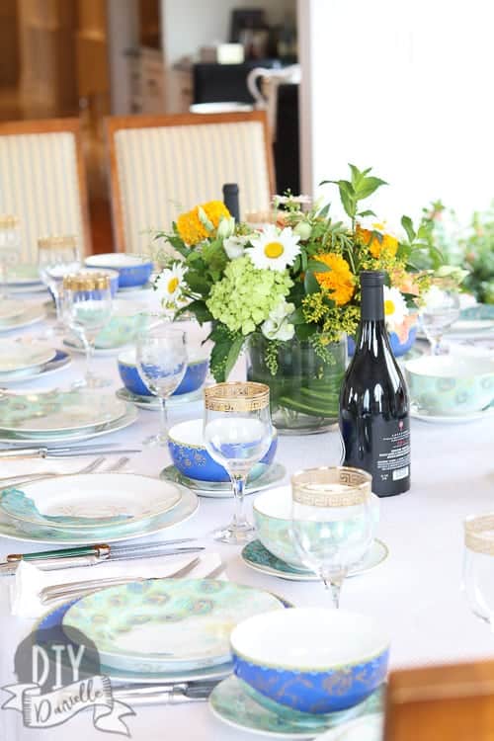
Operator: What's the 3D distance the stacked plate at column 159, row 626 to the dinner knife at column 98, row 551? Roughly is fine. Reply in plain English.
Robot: The direct distance between the stacked plate at column 159, row 626 and the dinner knife at column 98, row 551 works out to 0.2 meters.
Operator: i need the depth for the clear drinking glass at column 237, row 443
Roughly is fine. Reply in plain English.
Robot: Seen from the camera, the clear drinking glass at column 237, row 443 lies at a depth of 2.1 meters.
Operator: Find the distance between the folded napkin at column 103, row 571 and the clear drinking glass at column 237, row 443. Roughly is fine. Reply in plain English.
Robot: In the real scene, the folded napkin at column 103, row 571 and the clear drinking glass at column 237, row 443 are separated by 0.2 meters, point to point.
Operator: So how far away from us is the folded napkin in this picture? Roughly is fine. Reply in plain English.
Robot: From the viewpoint of this photo, the folded napkin is 2.0 meters away.
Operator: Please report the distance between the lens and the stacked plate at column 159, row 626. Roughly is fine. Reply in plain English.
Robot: The stacked plate at column 159, row 626 has a depth from the camera of 1.9 meters.
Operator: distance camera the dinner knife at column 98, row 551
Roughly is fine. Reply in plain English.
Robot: The z-distance from the camera to the dinner knife at column 98, row 551 is 2.1 meters.
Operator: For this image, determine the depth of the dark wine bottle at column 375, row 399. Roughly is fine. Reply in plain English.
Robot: The depth of the dark wine bottle at column 375, row 399 is 2.2 meters.
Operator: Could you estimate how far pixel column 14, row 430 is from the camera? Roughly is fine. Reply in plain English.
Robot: The z-distance from the camera to pixel column 14, row 430 is 2.5 meters.
